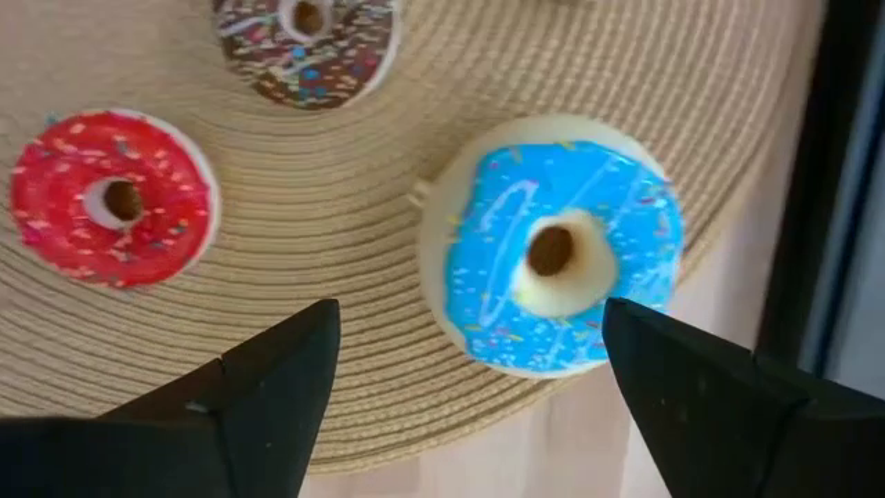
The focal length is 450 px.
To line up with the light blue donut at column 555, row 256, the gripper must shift right.
